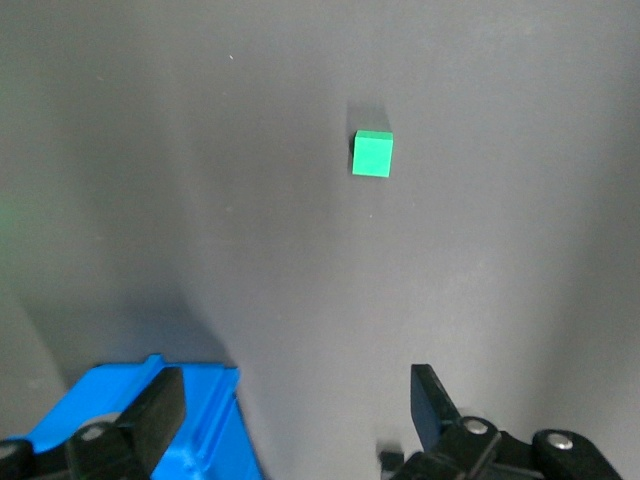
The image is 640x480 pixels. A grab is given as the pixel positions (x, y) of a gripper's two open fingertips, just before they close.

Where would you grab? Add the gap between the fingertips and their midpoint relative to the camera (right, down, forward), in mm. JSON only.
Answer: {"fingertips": [[345, 148], [401, 152]], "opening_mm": 56, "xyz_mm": [50, -93, 384]}

